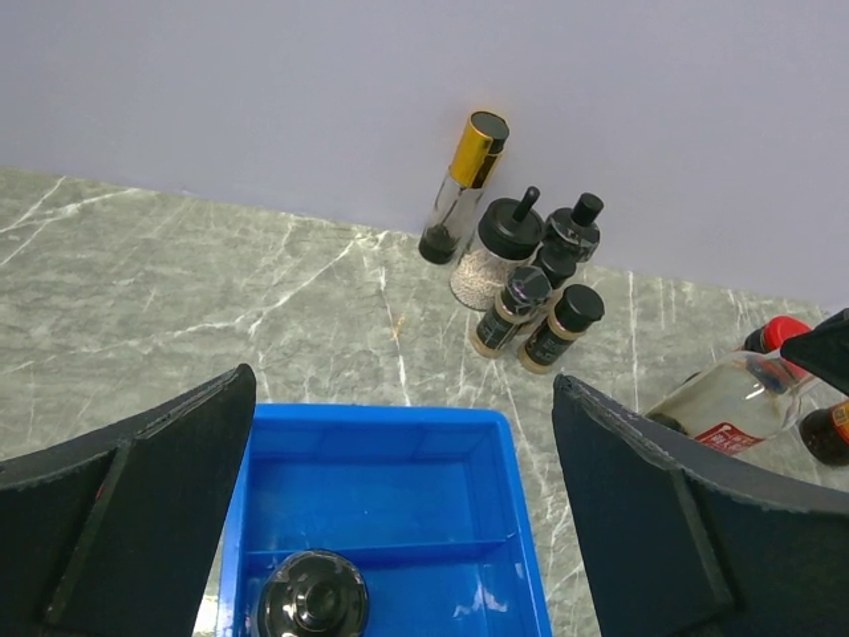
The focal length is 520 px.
The jaws are nearer to one of the blue tray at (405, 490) and the gold-and-black cap at (487, 132), namely the blue tray.
The left/right gap between the gripper fingers and the black-capped jar at (579, 308) measures 6 inches right.
Measured from the fingertips, the black cap at (511, 224) is 15 inches away.
The forward offset of the black-capped jar at (579, 308) from the gripper's fingertips along the approach axis is 9 inches.
